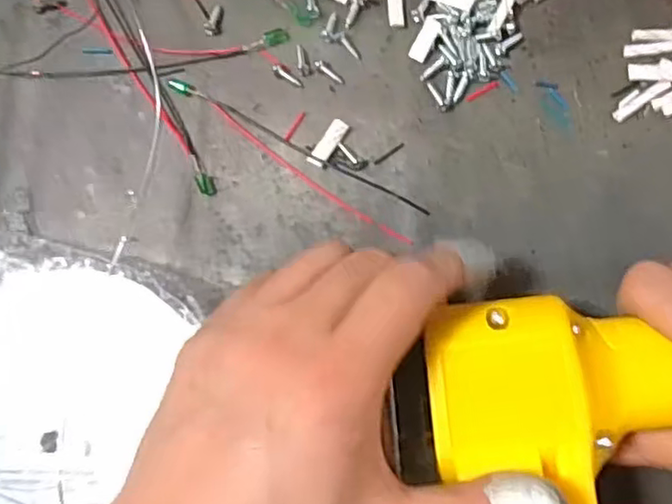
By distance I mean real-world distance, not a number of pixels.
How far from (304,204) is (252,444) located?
0.372 feet

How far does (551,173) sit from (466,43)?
6.6cm

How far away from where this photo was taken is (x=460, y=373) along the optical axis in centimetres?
20.6

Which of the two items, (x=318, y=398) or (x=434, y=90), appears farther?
(x=434, y=90)

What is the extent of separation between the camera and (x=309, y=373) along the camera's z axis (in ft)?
0.608

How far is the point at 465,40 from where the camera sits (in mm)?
260

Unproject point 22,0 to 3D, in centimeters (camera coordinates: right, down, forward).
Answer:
(-13.8, -11.3, 29.6)

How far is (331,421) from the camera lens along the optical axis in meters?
0.180

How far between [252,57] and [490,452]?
187 millimetres

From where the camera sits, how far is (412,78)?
0.266m

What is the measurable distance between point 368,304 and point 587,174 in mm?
120

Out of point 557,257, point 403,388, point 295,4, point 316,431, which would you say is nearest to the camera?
point 316,431

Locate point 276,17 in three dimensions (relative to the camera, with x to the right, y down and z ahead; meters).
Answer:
(-0.025, -0.103, 0.277)

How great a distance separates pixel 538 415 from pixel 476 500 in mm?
34

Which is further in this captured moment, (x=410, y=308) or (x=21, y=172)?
(x=21, y=172)

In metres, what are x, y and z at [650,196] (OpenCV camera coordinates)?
(0.129, -0.022, 0.245)

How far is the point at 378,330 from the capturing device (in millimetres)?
189

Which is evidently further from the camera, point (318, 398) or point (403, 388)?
point (403, 388)

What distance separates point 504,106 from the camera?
0.259 meters

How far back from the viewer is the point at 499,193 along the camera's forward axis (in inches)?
10.11

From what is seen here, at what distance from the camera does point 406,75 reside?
0.876 ft

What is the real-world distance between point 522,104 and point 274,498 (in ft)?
0.580

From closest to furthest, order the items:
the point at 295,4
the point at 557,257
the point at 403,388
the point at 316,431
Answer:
the point at 316,431, the point at 403,388, the point at 557,257, the point at 295,4
